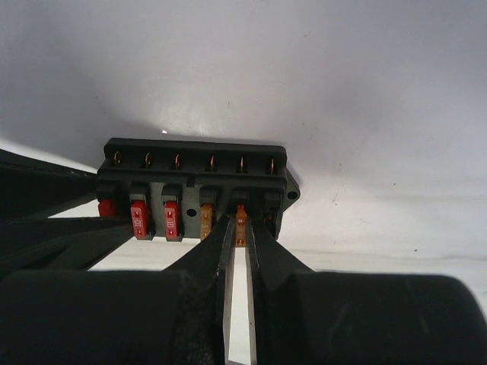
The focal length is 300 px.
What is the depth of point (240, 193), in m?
0.142
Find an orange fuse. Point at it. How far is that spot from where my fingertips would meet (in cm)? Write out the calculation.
Where the fingertips would meet: pixel (234, 220), depth ≈ 14.9 cm
Orange fuse: pixel (240, 217), depth ≈ 14.0 cm
Ahead = object depth - fingertip depth = 14.0 - 14.9 = -0.9 cm
Right of the fingertips ≈ 0.3 cm
Down from the fingertips ≈ -0.3 cm
Total distance = √(ahead² + right² + down²) = √((-0.9)² + 0.3² + (-0.3)²) = 1.0 cm
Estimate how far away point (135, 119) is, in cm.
15.2
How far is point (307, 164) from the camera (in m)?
0.165
